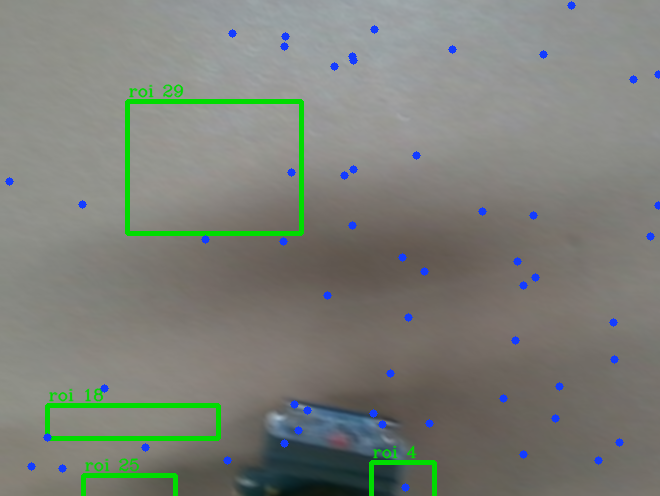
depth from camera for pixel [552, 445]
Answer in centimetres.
18.8 centimeters
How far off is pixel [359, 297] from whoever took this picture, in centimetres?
18.6 centimeters
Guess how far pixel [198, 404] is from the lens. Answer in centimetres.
19.4 centimeters
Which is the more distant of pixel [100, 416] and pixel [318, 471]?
pixel [100, 416]
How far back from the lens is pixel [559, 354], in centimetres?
18.4 centimeters
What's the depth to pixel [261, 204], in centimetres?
18.4 centimeters
